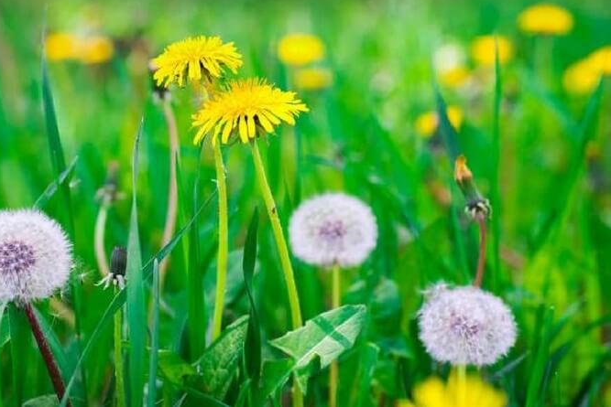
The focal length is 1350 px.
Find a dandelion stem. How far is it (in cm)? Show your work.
Pixel: (221, 241)
Endpoints: (215, 338), (219, 143)
Size in the image = sqrt((219 - 215)**2 + (338 - 143)**2) = 195 px
Actual size ~ 7.8 cm
Depth = focal length * actual size / size in the image = 1350 * 7.8 / 195 = 54.0 cm
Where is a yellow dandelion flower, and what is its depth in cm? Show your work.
Pixel: (246, 111)
Endpoints: (192, 123), (299, 99)
Size in the image = sqrt((299 - 192)**2 + (123 - 99)**2) = 110 px
Actual size ~ 4.1 cm
Depth = focal length * actual size / size in the image = 1350 * 4.1 / 110 = 50.3 cm
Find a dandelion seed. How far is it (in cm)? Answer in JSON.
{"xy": [14, 256], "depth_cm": 50.6}
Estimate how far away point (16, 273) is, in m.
0.503
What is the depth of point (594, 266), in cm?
68.6
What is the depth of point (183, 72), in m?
0.518
